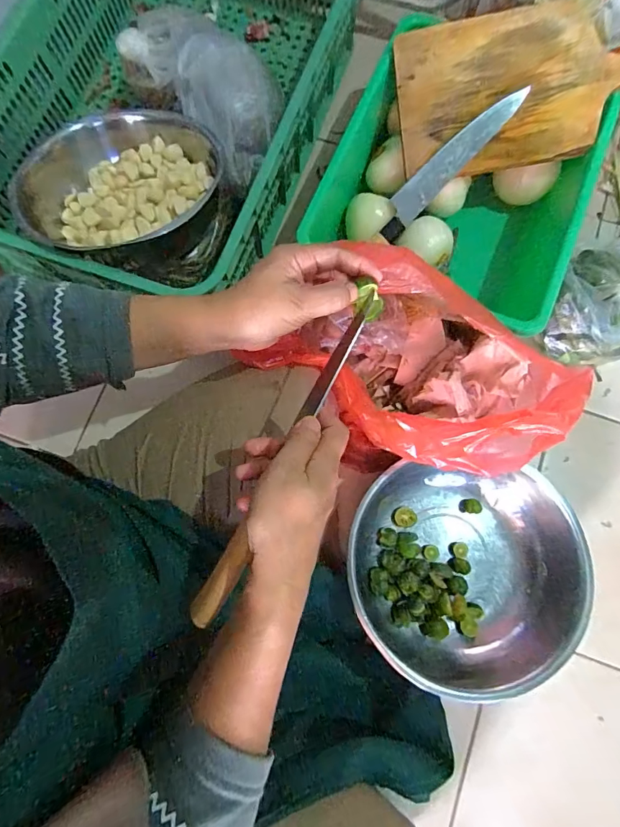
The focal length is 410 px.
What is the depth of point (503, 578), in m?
0.45
